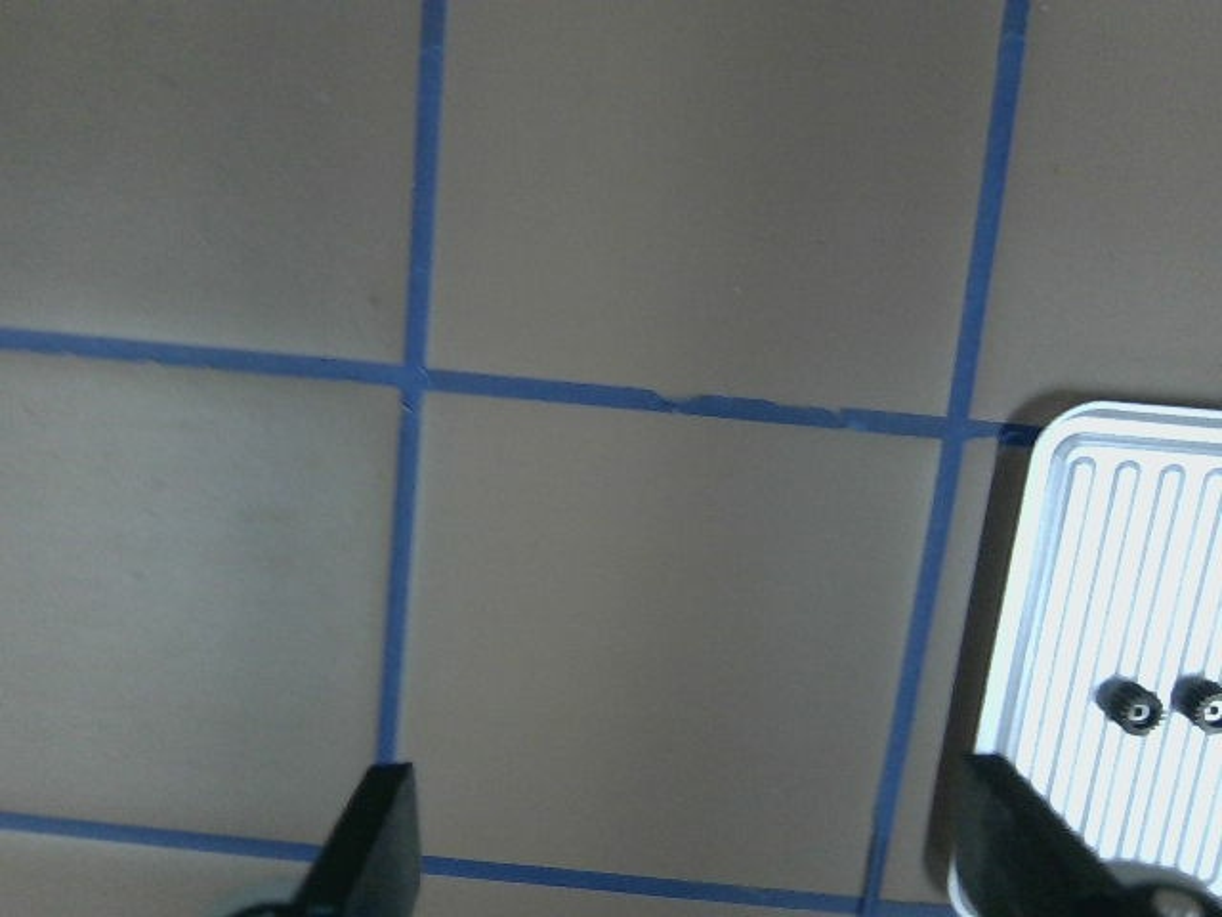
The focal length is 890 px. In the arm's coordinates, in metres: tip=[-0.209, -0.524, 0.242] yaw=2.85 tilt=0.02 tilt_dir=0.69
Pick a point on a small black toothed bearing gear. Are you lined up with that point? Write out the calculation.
Small black toothed bearing gear: at (1135, 707)
Going straight down, the gripper lands at: (647, 517)
Gap right in the picture ≈ 0.222 m
Gap up in the picture ≈ -0.094 m
Picture right, in the arm's axes = (cos(yaw), sin(yaw)) = (cos(2.85), sin(2.85)) = (-0.958, 0.287)
Picture up, in the arm's axes = (-sin(yaw), cos(yaw)) = (-0.287, -0.958)
Move = gap right × picture right + gap up × picture up = 0.222 × (-0.958, 0.287) + (-0.094) × (-0.287, -0.958) = (-0.186, 0.154) m
New position = tip + move = (-0.209, -0.524) + (-0.186, 0.154) = (-0.395, -0.370) m
Length of the move = √((-0.186)² + 0.154²) = 0.241 m
Lined up (within 0.02 m)? 0.241 ≥ 0.02, so no
